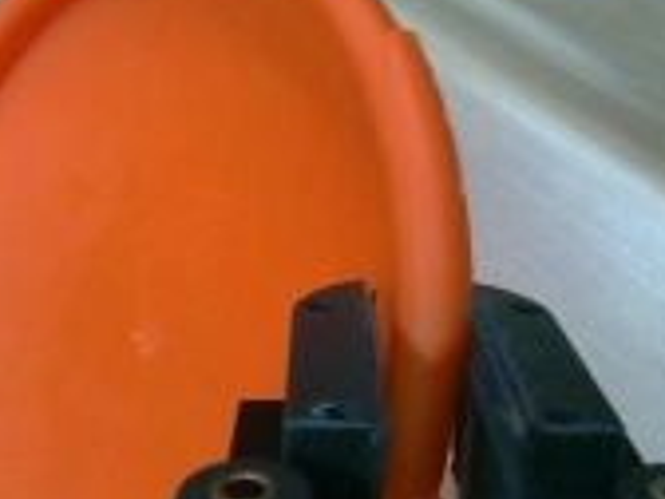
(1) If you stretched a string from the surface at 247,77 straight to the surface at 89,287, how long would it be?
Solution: 5.4 centimetres
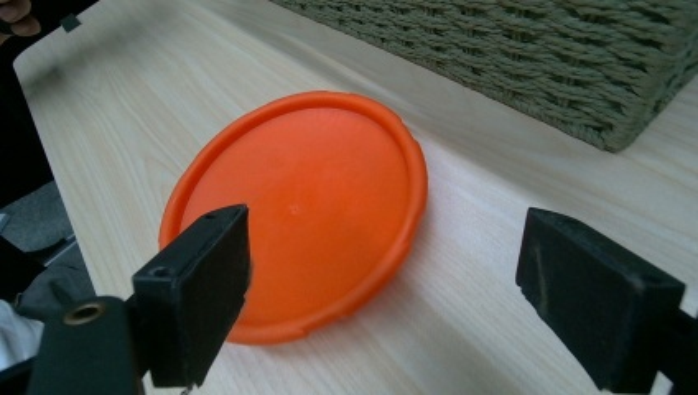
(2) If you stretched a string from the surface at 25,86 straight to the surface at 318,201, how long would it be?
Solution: 43.5 centimetres
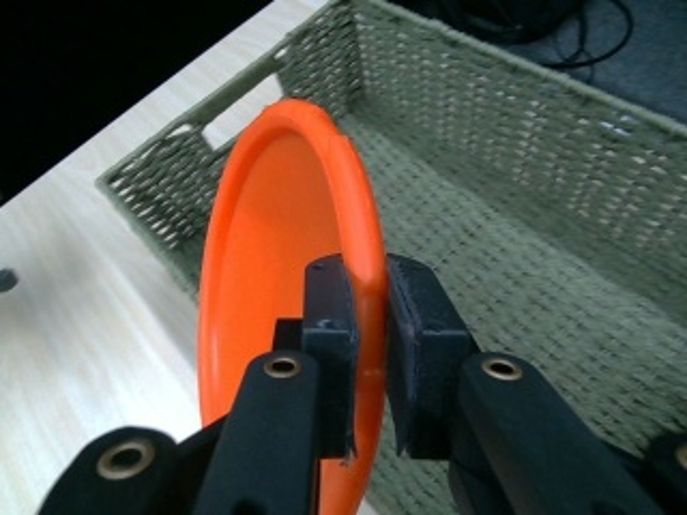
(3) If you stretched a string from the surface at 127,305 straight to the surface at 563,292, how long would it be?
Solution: 36.9 centimetres
